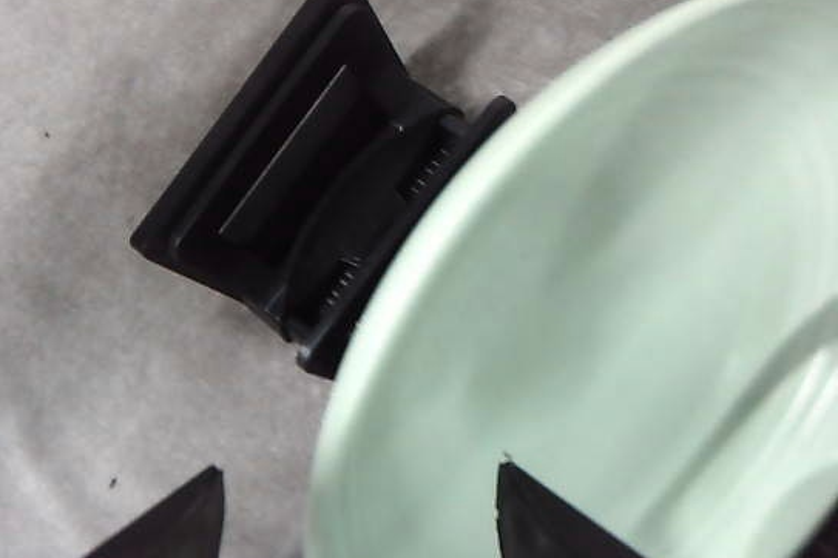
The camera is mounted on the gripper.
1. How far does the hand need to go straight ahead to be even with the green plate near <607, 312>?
about 6.3 cm
